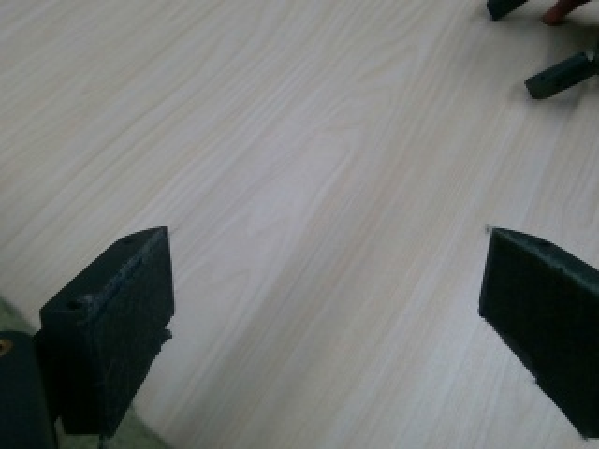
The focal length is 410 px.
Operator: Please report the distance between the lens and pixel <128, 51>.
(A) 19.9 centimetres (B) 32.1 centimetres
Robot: B
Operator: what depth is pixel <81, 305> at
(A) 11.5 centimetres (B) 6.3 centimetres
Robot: B
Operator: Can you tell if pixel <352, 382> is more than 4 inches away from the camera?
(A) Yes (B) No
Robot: A
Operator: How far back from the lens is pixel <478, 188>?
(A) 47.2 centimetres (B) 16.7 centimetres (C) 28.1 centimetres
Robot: C
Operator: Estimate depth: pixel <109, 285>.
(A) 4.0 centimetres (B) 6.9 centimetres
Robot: B
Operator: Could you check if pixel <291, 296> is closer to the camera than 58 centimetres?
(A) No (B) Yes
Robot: B
